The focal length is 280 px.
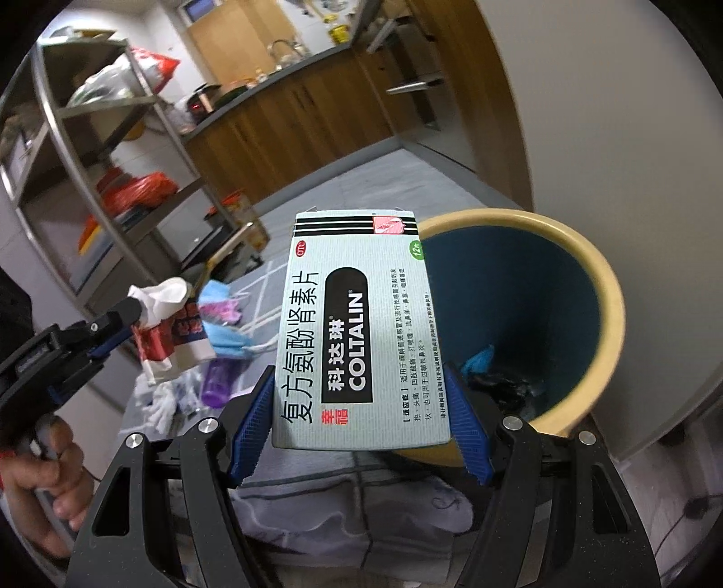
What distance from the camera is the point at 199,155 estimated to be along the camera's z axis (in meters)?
1.44

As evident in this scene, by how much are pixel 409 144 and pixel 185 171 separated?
135.3 centimetres

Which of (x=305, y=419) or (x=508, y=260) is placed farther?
(x=508, y=260)

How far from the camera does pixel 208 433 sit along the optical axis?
2.65 inches

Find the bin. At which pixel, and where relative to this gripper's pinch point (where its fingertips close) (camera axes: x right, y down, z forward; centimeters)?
(597,290), offset (18.4, -4.4, 3.2)

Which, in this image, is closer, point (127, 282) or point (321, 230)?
point (321, 230)

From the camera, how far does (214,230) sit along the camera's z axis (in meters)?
1.04

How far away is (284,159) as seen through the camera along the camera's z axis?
1562 mm

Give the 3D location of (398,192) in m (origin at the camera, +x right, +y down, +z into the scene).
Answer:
(0.149, -0.443, 1.088)

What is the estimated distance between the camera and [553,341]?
284 millimetres

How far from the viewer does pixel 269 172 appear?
63.09 inches

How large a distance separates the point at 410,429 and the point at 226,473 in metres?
0.07

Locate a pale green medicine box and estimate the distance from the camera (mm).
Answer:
(357, 330), 118 mm

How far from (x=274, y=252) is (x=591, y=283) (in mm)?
1185

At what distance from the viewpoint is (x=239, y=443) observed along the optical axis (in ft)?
0.23

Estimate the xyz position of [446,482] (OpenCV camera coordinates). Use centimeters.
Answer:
(8.9, 19.4, 23.8)

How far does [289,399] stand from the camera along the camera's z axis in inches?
4.02

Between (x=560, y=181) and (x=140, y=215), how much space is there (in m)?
0.88

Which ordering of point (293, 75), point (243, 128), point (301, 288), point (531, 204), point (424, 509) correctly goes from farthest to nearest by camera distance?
point (243, 128) → point (293, 75) → point (531, 204) → point (424, 509) → point (301, 288)
